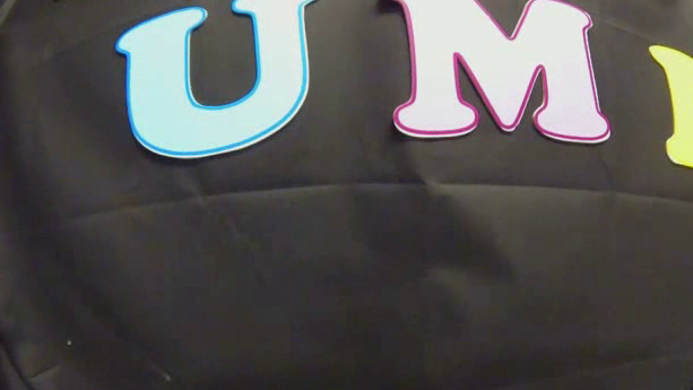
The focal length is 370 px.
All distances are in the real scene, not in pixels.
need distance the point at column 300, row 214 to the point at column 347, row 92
0.207 m
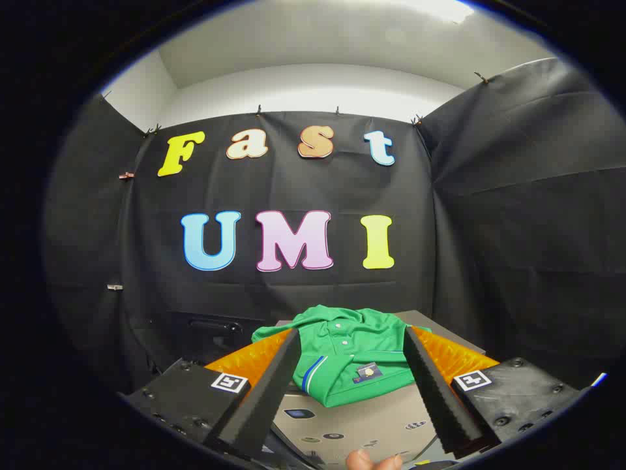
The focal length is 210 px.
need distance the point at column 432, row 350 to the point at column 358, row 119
1.402 m
